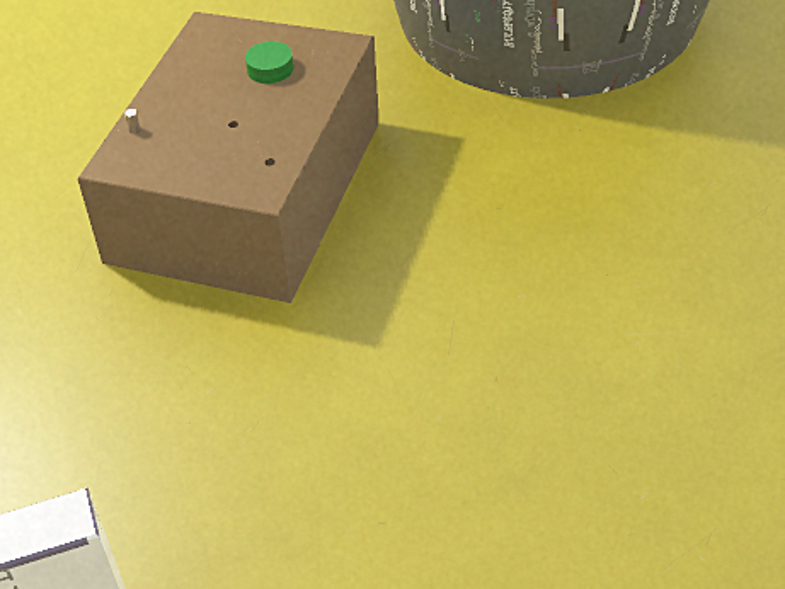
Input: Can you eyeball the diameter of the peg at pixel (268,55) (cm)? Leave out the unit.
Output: 1.9
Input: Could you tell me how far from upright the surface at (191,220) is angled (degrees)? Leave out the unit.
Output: 0
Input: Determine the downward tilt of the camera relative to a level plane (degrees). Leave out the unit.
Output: 47
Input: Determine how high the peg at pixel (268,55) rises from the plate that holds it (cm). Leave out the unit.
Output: 0.7
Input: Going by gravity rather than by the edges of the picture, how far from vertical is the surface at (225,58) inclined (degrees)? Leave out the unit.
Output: 90
